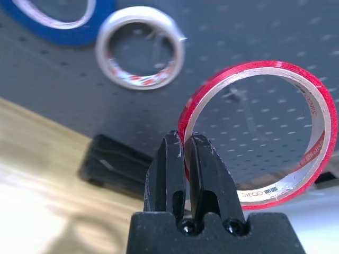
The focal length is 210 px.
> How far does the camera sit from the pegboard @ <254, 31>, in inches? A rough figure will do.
8 inches
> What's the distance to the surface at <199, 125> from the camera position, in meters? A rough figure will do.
0.34 meters
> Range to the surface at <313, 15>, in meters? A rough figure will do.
0.20 meters
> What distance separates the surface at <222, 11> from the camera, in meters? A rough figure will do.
0.20 meters
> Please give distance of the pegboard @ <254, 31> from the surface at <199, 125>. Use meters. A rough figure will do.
0.16 meters
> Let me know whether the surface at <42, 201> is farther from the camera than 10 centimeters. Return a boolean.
True
